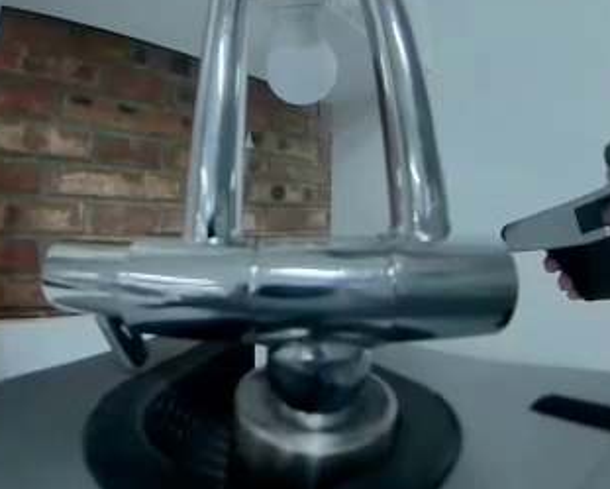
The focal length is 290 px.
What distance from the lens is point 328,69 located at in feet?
0.478

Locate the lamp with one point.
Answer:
[273, 287]

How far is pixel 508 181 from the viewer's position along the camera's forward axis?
1.509ft

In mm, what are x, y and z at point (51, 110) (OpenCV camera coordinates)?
(-372, -178, 308)

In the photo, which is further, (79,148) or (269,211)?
(269,211)

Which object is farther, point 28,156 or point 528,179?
point 528,179

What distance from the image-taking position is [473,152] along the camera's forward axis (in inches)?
19.29

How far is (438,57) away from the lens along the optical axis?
492 millimetres

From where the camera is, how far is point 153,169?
0.449m

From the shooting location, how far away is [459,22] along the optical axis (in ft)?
1.466

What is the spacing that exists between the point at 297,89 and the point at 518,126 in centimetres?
47.9

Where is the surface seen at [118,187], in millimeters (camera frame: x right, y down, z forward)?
(-297, -80, 411)

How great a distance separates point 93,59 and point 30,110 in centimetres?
13.1

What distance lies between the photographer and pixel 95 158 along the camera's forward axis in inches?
14.68

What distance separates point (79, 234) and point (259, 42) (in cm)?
41.1

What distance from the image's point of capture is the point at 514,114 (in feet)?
1.420

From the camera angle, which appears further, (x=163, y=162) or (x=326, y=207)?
(x=326, y=207)

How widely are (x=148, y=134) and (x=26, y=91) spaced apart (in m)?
0.208
